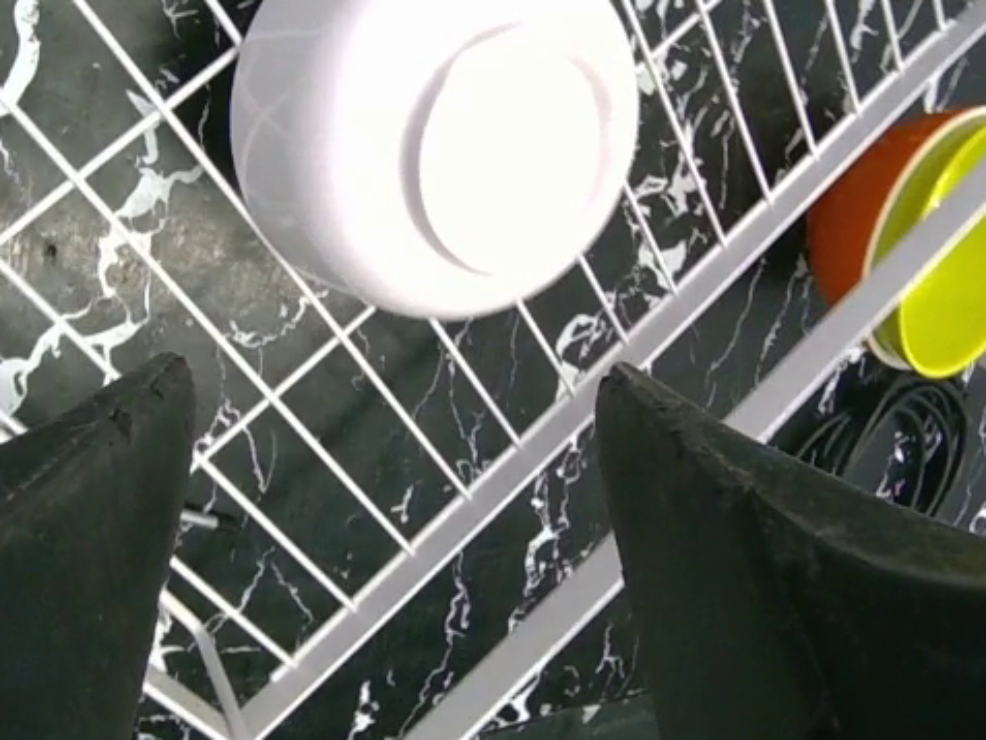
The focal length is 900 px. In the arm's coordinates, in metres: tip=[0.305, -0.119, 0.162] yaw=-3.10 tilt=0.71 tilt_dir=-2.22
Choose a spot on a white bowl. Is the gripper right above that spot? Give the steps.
White bowl: at (439, 108)
Spot straight below the gripper: (165, 178)
Gap right in the image ≈ 0.038 m
Gap up in the image ≈ 0.032 m
Image right, in the arm's axes = (cos(yaw), sin(yaw)) = (cos(-3.10), sin(-3.10)) = (-0.999, -0.042)
Image up, in the arm's axes = (-sin(yaw), cos(yaw)) = (0.042, -0.999)
Move = gap right × image right + gap up × image up = 0.038 × (-0.999, -0.042) + 0.032 × (0.042, -0.999) = (-0.037, -0.034) m
Target = tip + move = (0.305, -0.119) + (-0.037, -0.034) = (0.268, -0.153) m
Distance to move = √((-0.037)² + (-0.034)²) = 0.050 m
Lined up (within 0.02 m)? 0.050 ≥ 0.02, so no
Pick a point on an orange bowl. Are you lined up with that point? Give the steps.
Orange bowl: at (869, 207)
Spot straight below the gripper: (165, 178)
Gap right in the image ≈ 0.273 m
Gap up in the image ≈ -0.034 m
Image right, in the arm's axes = (cos(yaw), sin(yaw)) = (cos(-3.10), sin(-3.10)) = (-0.999, -0.042)
Image up, in the arm's axes = (-sin(yaw), cos(yaw)) = (0.042, -0.999)
Move = gap right × image right + gap up × image up = 0.273 × (-0.999, -0.042) + (-0.034) × (0.042, -0.999) = (-0.274, 0.022) m
Target = tip + move = (0.305, -0.119) + (-0.274, 0.022) = (0.031, -0.097) m
Distance to move = √((-0.274)² + 0.022²) = 0.275 m
Lined up (within 0.02 m)? 0.275 ≥ 0.02, so no
